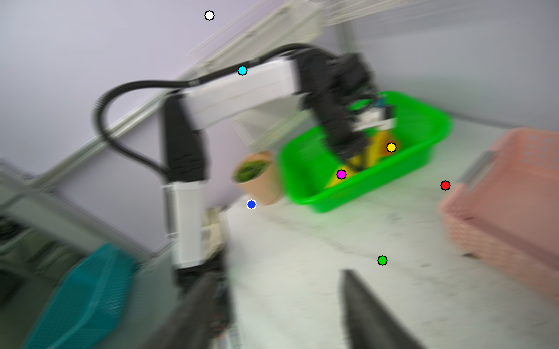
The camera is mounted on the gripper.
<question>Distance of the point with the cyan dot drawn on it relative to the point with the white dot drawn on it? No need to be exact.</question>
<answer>approximately 35cm</answer>
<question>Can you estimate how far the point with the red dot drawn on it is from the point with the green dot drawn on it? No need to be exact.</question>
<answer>approximately 21cm</answer>
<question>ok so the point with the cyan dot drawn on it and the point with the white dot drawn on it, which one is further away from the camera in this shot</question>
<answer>the point with the white dot drawn on it</answer>
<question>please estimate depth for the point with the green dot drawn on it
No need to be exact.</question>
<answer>approximately 37cm</answer>
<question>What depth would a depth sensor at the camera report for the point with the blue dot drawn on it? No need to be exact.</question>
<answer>approximately 68cm</answer>
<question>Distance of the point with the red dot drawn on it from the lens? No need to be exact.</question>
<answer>approximately 41cm</answer>
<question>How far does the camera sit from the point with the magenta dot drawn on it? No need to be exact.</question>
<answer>approximately 46cm</answer>
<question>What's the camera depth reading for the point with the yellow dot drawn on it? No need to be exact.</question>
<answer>approximately 48cm</answer>
